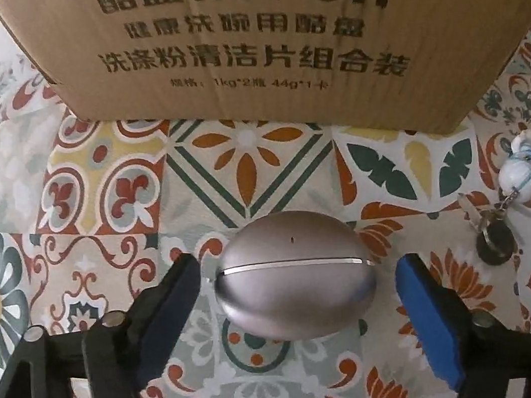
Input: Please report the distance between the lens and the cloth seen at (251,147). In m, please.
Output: 0.160 meters
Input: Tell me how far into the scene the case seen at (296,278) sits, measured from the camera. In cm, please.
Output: 10.7 centimeters
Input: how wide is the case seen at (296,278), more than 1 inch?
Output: yes
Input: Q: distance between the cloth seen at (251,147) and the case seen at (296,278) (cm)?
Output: 7.8 centimeters
